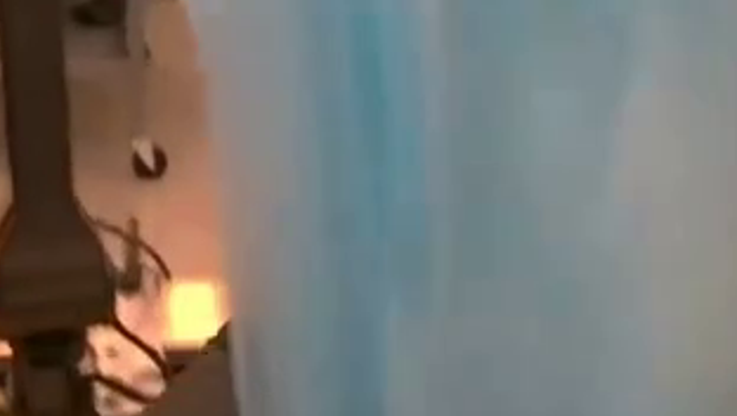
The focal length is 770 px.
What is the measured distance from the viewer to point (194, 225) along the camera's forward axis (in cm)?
231.6

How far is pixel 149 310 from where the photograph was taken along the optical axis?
2.184 ft

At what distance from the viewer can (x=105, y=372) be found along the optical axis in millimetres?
563

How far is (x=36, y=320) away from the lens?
1.541 ft

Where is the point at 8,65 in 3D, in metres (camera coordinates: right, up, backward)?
(-0.216, 0.085, -0.426)

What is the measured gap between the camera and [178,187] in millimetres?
2499

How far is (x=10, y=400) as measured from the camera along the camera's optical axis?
532mm

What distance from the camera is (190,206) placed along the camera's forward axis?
2407 millimetres

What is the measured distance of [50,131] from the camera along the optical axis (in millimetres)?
447

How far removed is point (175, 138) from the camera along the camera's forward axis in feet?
9.21
